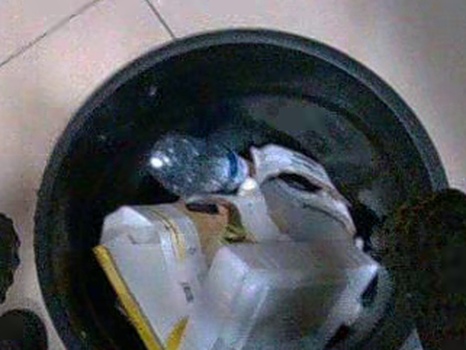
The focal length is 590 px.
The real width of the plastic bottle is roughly 0.046 m.
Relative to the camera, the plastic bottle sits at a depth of 0.456 m.
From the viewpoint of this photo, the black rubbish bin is 0.443 m away.
